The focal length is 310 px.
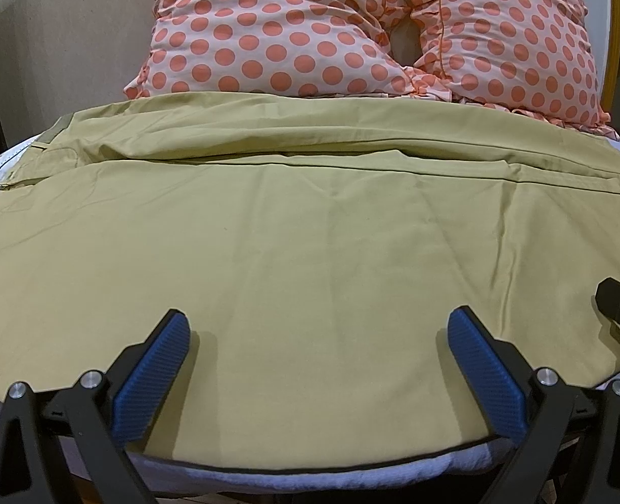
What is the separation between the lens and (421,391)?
0.302 ft

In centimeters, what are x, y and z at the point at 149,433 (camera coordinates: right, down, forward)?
(-5.3, 6.1, 8.0)

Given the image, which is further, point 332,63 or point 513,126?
point 332,63

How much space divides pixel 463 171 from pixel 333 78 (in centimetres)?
25.9

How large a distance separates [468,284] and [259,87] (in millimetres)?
368

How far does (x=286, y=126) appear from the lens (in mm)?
264

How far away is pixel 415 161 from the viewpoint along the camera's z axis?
22.0cm

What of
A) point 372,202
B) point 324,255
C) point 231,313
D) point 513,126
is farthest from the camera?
point 513,126

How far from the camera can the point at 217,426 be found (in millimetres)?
85

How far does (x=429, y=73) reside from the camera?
439 mm

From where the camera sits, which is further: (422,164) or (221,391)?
(422,164)

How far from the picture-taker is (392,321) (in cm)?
11.5

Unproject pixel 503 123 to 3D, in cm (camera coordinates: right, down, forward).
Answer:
(21.9, -14.2, 27.9)

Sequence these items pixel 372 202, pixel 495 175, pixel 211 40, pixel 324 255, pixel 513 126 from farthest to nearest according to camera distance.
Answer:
pixel 211 40 → pixel 513 126 → pixel 495 175 → pixel 372 202 → pixel 324 255

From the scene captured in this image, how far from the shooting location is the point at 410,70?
43.8cm

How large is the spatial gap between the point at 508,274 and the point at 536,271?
0.019 m

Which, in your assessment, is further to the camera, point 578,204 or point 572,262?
point 578,204

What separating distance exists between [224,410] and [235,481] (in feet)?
0.081

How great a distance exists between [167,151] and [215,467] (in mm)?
232

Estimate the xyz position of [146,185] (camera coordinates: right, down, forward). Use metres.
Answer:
(-0.121, -0.046, 0.203)

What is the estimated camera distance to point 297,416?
88 millimetres

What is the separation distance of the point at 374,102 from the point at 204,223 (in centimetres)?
22.6

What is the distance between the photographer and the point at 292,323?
117mm
